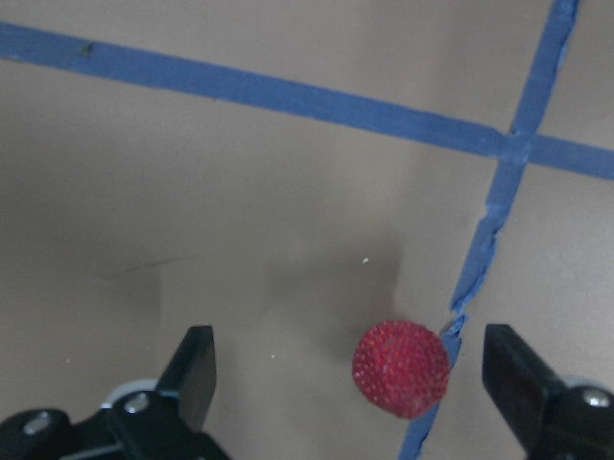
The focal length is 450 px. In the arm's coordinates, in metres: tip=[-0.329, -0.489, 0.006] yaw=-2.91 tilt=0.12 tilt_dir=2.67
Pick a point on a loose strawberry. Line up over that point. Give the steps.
Loose strawberry: pixel (402, 368)
Going straight down, the gripper lands at: (346, 337)
Error right in the picture ≈ 0.015 m
Error up in the picture ≈ -0.001 m
Picture right, in the arm's axes = (cos(yaw), sin(yaw)) = (cos(-2.91), sin(-2.91)) = (-0.973, -0.230)
Picture up, in the arm's axes = (-sin(yaw), cos(yaw)) = (0.230, -0.973)
Move = error right * picture right + error up * picture up = 0.015 * (-0.973, -0.230) + (-0.001) * (0.230, -0.973) = (-0.015, -0.002) m
New position = tip + move = (-0.329, -0.489) + (-0.015, -0.002) = (-0.344, -0.491) m
Distance to move = sqrt((-0.015)^2 + (-0.002)^2) = 0.015 m
Lined up before moving (within 0.02 m)? 0.015 < 0.02, so yes
